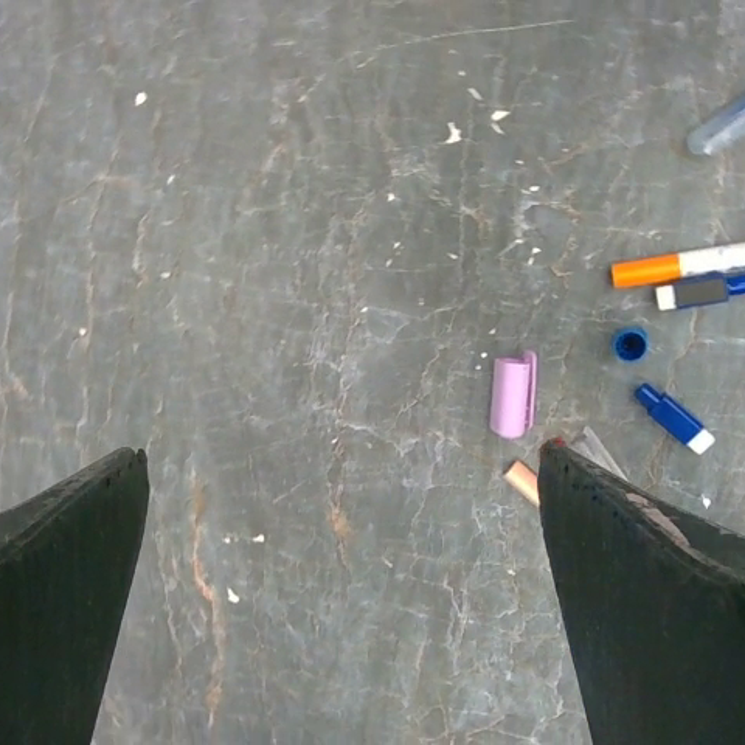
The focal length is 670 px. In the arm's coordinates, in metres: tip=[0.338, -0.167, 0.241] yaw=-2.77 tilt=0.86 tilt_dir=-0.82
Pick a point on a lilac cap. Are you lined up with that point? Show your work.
Lilac cap: pixel (514, 368)
Where the gripper would land if it went straight down: (504, 370)
Error right in the image ≈ 0.005 m
Error up in the image ≈ 0.001 m
Image right, in the arm's axes = (cos(yaw), sin(yaw)) = (cos(-2.77), sin(-2.77)) = (-0.932, -0.363)
Image up, in the arm's axes = (-sin(yaw), cos(yaw)) = (0.363, -0.932)
Move = error right * image right + error up * image up = 0.005 * (-0.932, -0.363) + 0.001 * (0.363, -0.932) = (-0.004, -0.003) m
Target = tip + move = (0.338, -0.167) + (-0.004, -0.003) = (0.334, -0.170) m
Length of the move = sqrt((-0.004)^2 + (-0.003)^2) = 0.005 m
Lined up (within 0.02 m)? 0.005 < 0.02, so yes
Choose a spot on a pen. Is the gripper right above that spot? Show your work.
Pen: pixel (738, 120)
Where the gripper would land if it went straight down: (504, 370)
Error right in the image ≈ 0.101 m
Error up in the image ≈ 0.115 m
Image right, in the arm's axes = (cos(yaw), sin(yaw)) = (cos(-2.77), sin(-2.77)) = (-0.932, -0.363)
Image up, in the arm's axes = (-sin(yaw), cos(yaw)) = (0.363, -0.932)
Move = error right * image right + error up * image up = 0.101 * (-0.932, -0.363) + 0.115 * (0.363, -0.932) = (-0.052, -0.144) m
Target = tip + move = (0.338, -0.167) + (-0.052, -0.144) = (0.286, -0.311) m
Length of the move = sqrt((-0.052)^2 + (-0.144)^2) = 0.153 m
Lined up (within 0.02 m)? 0.153 >= 0.02, so no
